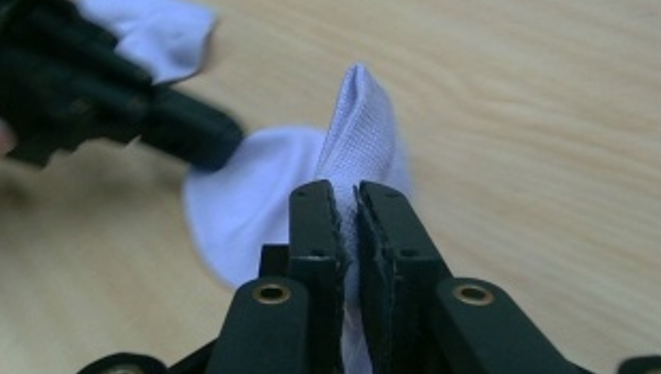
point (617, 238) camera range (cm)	17.1
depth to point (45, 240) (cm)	20.1
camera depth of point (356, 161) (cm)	15.1
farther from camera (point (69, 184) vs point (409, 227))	point (69, 184)
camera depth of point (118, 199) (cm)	21.0
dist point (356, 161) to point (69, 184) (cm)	15.2
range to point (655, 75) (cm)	21.6
